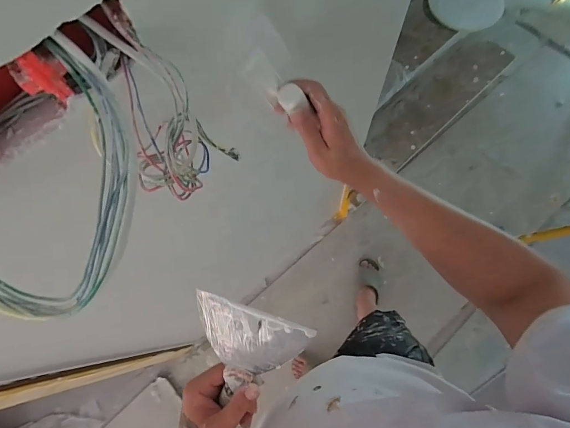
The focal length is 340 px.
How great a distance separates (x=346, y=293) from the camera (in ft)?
4.596

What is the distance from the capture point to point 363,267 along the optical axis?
1412mm

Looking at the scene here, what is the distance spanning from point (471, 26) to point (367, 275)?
44.39 inches

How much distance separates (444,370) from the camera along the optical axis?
1391 mm

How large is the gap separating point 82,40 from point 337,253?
1374 millimetres

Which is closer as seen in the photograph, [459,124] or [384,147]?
[384,147]

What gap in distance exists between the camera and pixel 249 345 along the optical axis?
1.156ft

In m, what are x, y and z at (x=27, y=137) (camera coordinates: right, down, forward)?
(-0.218, -0.065, 0.294)

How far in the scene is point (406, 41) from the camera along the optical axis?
51.16 inches

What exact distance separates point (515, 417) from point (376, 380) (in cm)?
17.5

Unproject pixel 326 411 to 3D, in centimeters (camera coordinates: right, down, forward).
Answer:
(4.0, 19.0, 32.7)

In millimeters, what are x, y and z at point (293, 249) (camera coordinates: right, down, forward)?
(41, 161, 1509)

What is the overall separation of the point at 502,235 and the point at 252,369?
0.309m

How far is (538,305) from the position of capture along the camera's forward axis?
339 mm

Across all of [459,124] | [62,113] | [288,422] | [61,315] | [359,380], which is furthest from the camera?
[459,124]

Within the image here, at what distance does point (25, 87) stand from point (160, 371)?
1363mm

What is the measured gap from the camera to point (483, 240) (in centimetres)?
37.0

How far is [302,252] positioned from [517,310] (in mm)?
1190

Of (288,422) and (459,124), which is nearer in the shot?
(288,422)

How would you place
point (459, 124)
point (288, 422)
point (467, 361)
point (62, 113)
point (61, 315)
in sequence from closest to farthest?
point (61, 315)
point (62, 113)
point (288, 422)
point (467, 361)
point (459, 124)

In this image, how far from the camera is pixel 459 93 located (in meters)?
1.475

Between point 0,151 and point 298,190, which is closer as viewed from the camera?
point 0,151

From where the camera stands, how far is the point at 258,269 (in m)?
1.440
